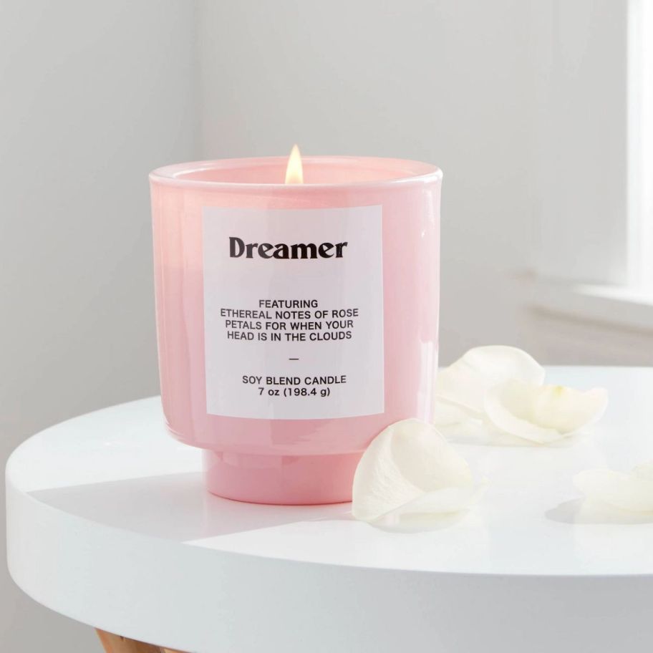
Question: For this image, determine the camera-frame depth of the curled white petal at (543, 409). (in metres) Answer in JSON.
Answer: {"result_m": 0.576}

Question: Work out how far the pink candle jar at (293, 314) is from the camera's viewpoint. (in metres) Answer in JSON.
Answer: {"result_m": 0.476}

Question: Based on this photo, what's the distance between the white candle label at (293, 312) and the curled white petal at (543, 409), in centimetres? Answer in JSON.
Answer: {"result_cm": 13.6}

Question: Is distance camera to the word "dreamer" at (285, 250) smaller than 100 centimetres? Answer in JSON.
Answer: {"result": true}

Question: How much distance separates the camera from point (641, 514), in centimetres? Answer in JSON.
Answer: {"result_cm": 48.5}

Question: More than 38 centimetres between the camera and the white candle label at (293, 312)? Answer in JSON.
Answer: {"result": true}

